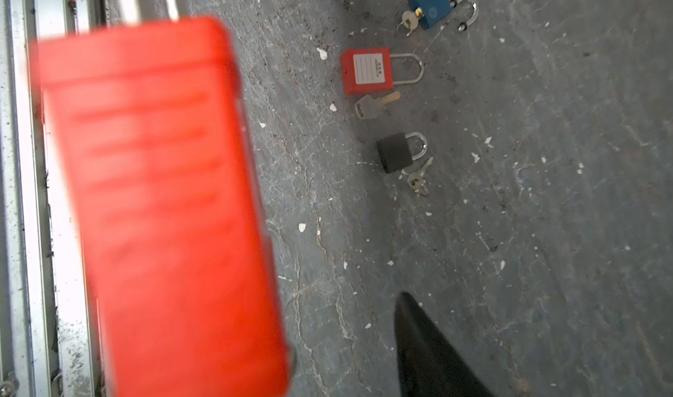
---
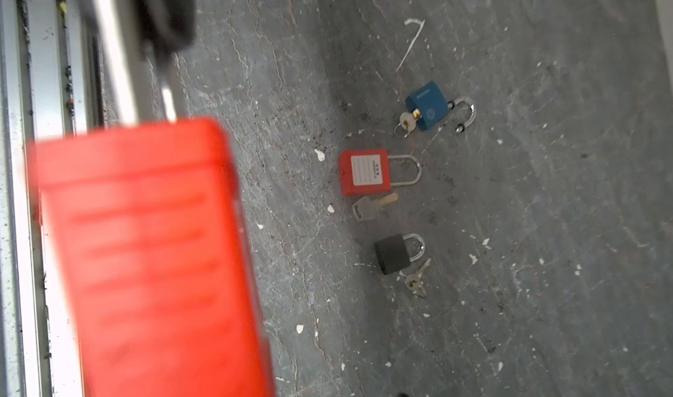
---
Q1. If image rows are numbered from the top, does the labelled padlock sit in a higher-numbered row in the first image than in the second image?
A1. no

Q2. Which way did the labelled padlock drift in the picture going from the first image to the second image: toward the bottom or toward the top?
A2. toward the bottom

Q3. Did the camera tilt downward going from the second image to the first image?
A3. yes

